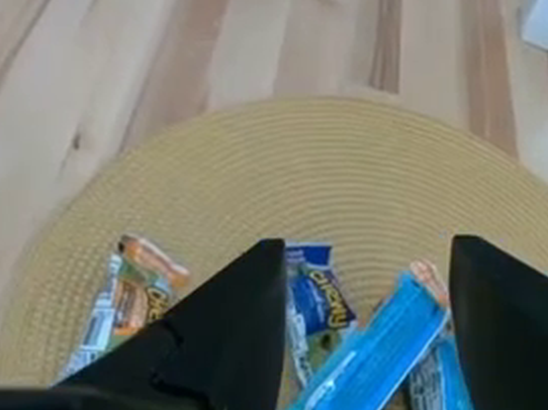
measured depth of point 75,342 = 315 mm.
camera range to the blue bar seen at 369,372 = 295 mm.
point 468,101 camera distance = 471 mm.
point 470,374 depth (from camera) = 96 mm.
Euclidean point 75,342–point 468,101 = 314 mm.
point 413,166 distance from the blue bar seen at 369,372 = 165 mm.
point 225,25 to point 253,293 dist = 400 mm.
